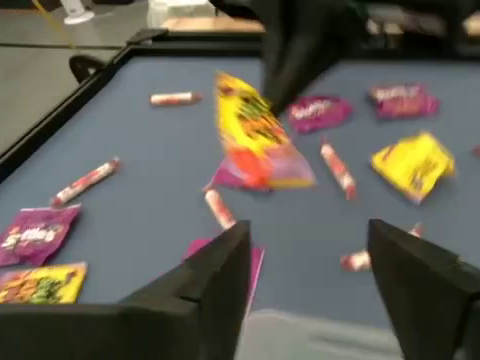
gripper axis vs the magenta packet at (319, 113): inside 3 cm? Write 1 for yes and 0 for no.
Answer:
0
how far do the fingers have to go forward to get to the yellow candy packet at (412, 161)
Answer:
22.2 cm
I need to center on the yellow candy packet at (412, 161). Shift left or right?
Answer:
right
